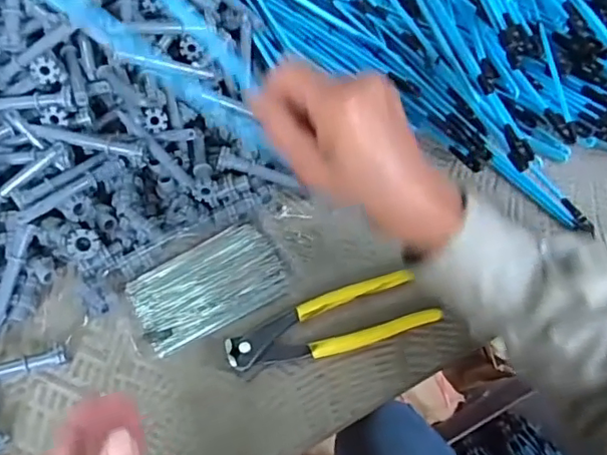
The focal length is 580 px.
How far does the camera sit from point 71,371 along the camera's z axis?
460 mm

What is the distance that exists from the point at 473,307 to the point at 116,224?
300 mm

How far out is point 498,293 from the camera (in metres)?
0.34

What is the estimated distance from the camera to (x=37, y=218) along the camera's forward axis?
1.568 ft

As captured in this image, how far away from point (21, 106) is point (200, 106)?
150mm

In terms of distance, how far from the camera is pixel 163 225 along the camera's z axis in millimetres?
502

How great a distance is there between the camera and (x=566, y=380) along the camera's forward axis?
0.34m

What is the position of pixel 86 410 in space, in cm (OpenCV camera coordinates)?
(-11.9, 10.1, 32.1)

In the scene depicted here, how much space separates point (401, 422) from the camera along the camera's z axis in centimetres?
62.3

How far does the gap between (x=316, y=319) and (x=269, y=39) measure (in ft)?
0.88

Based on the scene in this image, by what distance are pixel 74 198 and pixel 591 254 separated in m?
0.39

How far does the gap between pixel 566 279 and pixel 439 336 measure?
13.4 centimetres

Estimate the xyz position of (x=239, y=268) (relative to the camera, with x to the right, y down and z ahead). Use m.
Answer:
(-0.055, 0.035, 0.495)

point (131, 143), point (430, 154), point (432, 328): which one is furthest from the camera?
point (430, 154)

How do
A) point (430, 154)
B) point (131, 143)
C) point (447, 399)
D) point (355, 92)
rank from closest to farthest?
point (355, 92), point (131, 143), point (430, 154), point (447, 399)

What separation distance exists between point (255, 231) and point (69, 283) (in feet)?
0.55

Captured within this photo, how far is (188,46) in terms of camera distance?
0.54 metres

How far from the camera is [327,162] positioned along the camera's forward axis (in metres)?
0.32

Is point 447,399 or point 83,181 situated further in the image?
point 447,399

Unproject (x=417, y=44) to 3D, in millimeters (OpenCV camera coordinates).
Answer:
(99, -158, 505)

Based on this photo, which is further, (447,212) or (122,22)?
(122,22)

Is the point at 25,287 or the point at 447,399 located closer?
the point at 25,287

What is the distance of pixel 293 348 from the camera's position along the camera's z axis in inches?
17.82
